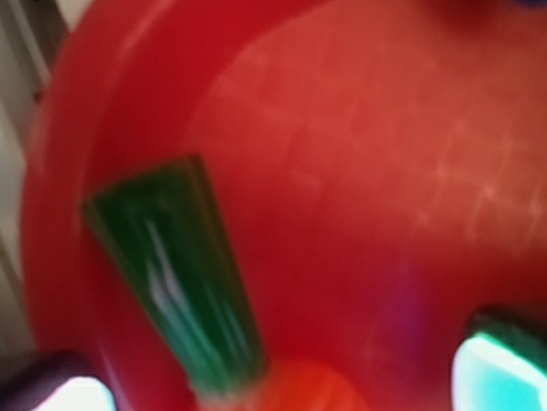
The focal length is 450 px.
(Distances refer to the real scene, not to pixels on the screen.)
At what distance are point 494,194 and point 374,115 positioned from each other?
0.095 feet

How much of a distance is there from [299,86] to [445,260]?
45mm

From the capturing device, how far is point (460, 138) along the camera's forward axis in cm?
8.8

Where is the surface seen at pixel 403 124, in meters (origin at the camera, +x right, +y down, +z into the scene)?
(0.026, -0.016, 0.089)

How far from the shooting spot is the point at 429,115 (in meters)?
0.089

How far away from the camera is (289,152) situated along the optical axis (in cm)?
9.0

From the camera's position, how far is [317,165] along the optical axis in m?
0.090

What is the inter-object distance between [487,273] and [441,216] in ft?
0.049

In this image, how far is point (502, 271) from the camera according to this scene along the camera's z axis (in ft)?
0.290

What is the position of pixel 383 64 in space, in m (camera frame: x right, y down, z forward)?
(0.022, -0.028, 0.089)

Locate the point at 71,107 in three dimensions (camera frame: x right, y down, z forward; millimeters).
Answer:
(-34, -16, 75)

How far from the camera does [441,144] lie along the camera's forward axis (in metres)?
0.089

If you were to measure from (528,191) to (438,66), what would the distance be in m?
0.031

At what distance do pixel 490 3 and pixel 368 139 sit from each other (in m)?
0.036

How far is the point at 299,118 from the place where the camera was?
0.090 metres

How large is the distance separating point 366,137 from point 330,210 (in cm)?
1.6

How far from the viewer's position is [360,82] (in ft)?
0.292

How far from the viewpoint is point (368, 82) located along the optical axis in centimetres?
8.9
